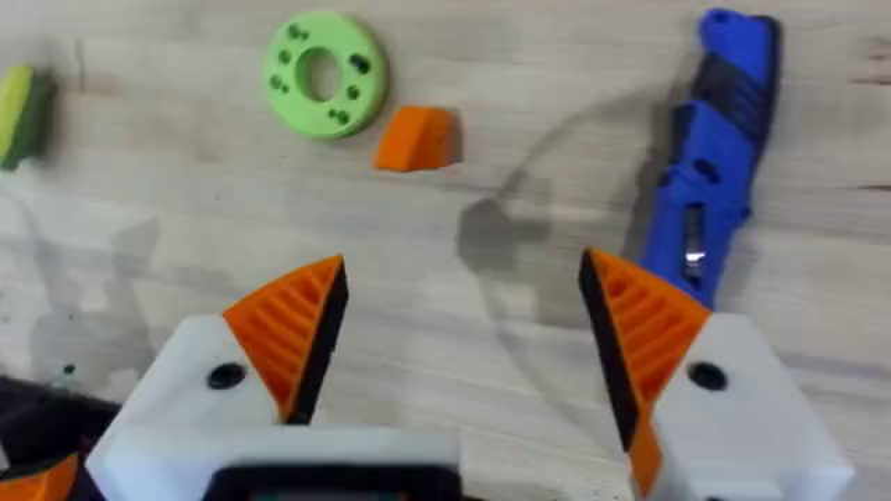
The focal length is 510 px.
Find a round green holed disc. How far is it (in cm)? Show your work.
Position in the image: (316, 32)
Opposite edges: (263, 74), (386, 74)
Size in the image = 386 − 263 = 123 px
True size ≈ 9.0 cm
Distance from the camera = focal length × true size ÷ size in the image = 510 × 9.0 ÷ 123 = 37.3 cm
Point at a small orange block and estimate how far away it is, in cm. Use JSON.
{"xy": [415, 146], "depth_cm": 29.3}
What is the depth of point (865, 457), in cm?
33.4
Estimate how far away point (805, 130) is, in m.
0.311
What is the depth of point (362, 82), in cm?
35.2
